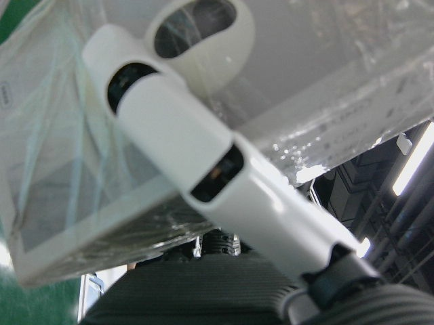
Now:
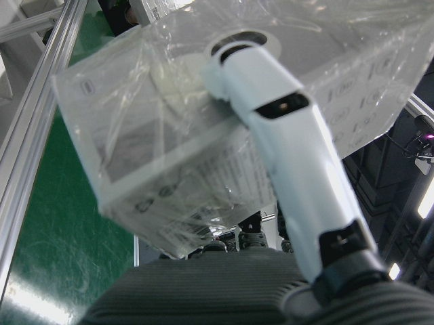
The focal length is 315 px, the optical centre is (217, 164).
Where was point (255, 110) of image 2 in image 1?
moved
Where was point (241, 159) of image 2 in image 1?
out of view
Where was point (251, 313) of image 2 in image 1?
on the gripper
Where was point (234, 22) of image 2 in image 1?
out of view
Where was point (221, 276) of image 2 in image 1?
on the gripper
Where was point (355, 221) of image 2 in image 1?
on the gripper
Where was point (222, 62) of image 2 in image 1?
moved
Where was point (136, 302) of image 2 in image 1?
on the gripper
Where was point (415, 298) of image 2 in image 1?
on the gripper
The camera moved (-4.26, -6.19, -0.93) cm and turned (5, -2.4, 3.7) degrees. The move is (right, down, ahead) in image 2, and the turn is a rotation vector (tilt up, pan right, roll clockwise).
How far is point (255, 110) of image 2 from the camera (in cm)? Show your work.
In image 1: it moved, so can't triangulate
Depth by eye ≈ 9.5 cm
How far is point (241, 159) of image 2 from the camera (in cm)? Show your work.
In image 1: out of view, so can't triangulate
Depth by eye ≈ 13.8 cm
